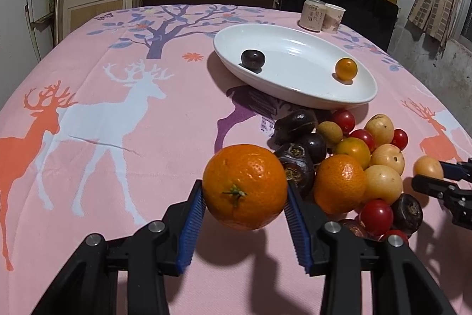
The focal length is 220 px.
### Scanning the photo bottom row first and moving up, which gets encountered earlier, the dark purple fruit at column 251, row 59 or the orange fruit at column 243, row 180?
The orange fruit.

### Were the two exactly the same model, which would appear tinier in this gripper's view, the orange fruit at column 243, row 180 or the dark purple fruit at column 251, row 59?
The dark purple fruit.

